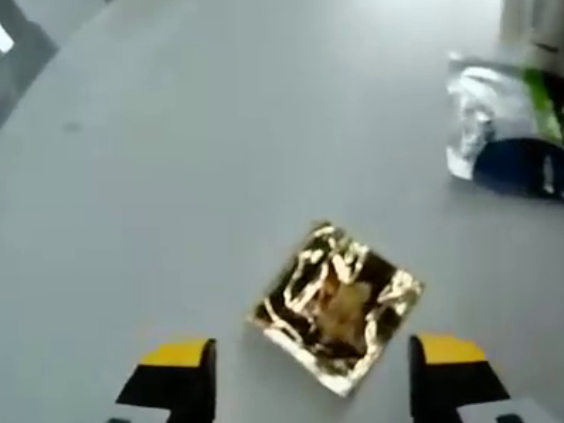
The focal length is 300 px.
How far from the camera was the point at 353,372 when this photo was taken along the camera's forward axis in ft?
0.385

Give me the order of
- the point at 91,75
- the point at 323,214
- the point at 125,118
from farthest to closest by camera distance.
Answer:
the point at 91,75 > the point at 125,118 > the point at 323,214

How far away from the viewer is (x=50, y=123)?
341 millimetres

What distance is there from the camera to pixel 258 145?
7.44 inches

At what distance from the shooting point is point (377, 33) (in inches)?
8.37

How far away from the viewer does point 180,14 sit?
0.352 meters

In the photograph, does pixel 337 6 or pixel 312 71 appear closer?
pixel 312 71

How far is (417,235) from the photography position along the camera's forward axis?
0.136 m

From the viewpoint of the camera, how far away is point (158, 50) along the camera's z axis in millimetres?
311

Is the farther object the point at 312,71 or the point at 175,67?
the point at 175,67

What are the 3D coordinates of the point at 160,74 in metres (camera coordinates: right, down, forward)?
(-0.129, -0.143, 0.275)

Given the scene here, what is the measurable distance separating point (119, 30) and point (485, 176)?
0.600 meters

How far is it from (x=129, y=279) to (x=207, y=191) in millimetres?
77

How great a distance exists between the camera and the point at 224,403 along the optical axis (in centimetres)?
12.6

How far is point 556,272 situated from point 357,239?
11.0cm

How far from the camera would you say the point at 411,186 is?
14.8 cm

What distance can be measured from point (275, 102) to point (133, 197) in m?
0.124

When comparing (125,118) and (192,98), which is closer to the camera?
(192,98)

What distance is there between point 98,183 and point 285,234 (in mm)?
180

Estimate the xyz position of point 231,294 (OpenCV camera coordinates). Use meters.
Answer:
(-0.026, 0.043, 0.150)

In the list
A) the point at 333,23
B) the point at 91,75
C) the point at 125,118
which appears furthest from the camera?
the point at 91,75

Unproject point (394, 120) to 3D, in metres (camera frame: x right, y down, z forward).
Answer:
(0.068, -0.055, 0.169)

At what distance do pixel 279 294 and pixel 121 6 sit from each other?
32.38 inches
